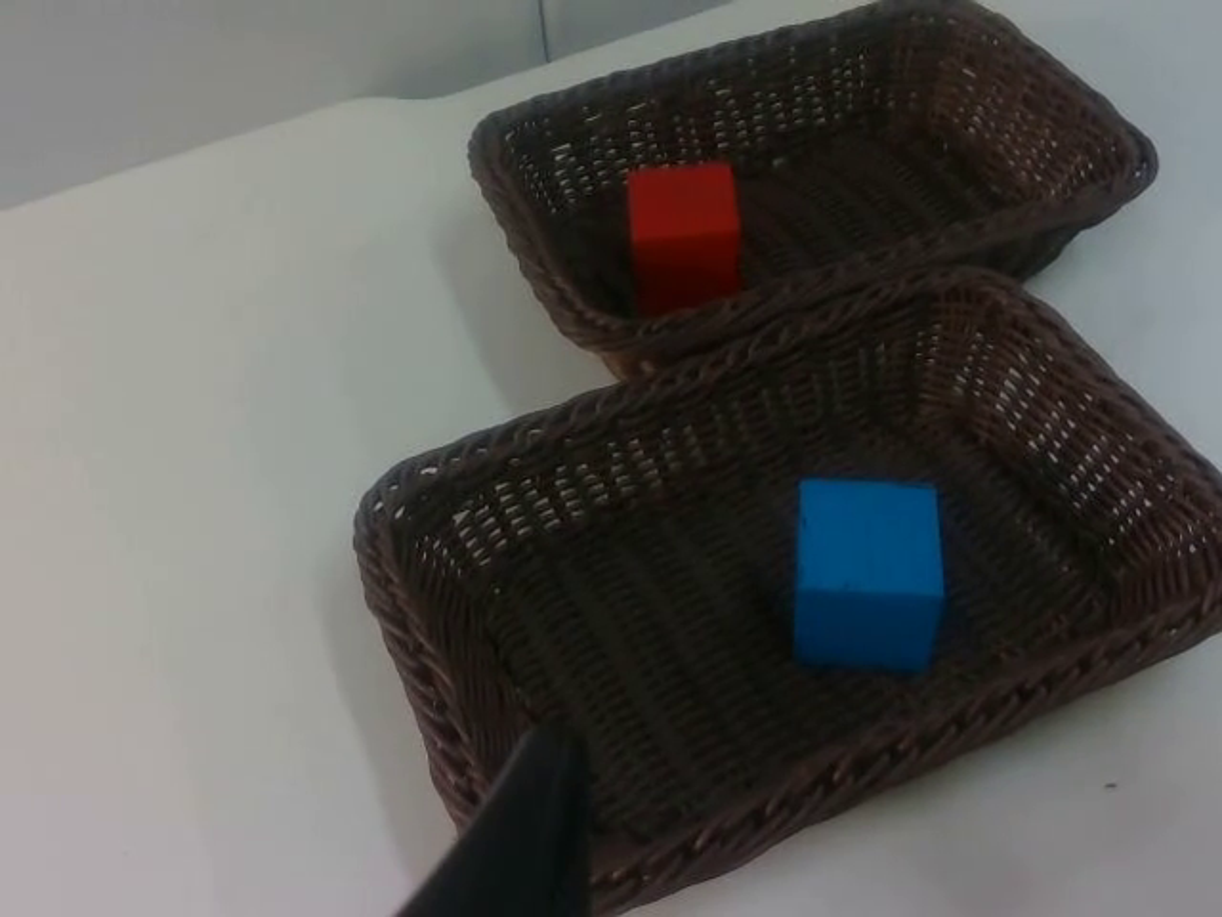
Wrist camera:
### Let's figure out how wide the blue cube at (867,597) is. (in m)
0.049 m

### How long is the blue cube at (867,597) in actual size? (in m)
0.069 m

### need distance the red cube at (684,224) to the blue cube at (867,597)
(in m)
0.206 m

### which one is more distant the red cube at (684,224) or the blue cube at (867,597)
The red cube

